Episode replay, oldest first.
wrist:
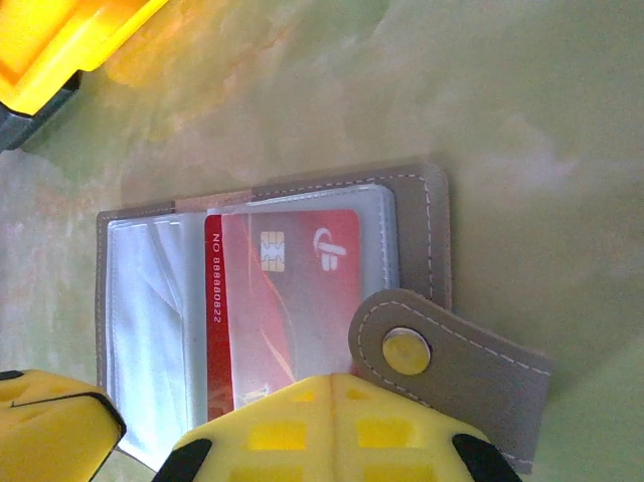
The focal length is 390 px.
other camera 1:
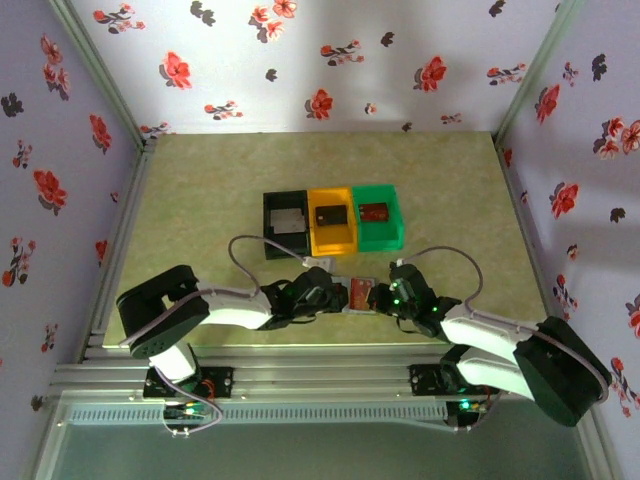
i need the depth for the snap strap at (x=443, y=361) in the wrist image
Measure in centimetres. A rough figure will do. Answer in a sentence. Its depth is about 8 centimeters.
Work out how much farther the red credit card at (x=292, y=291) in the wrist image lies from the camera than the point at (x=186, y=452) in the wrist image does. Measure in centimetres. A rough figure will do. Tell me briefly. 4 centimeters, approximately.
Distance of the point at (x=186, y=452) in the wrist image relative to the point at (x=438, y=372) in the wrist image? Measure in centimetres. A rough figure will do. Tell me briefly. About 5 centimeters.
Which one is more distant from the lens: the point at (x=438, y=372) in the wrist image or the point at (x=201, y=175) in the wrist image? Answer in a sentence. I'd go with the point at (x=201, y=175) in the wrist image.
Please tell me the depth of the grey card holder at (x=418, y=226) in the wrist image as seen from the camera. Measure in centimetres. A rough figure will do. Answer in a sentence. It's roughly 9 centimeters from the lens.
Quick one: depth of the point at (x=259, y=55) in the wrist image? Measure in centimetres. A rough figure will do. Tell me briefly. Roughly 12 centimeters.
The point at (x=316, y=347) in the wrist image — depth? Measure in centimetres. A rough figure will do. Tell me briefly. Roughly 10 centimeters from the viewpoint.
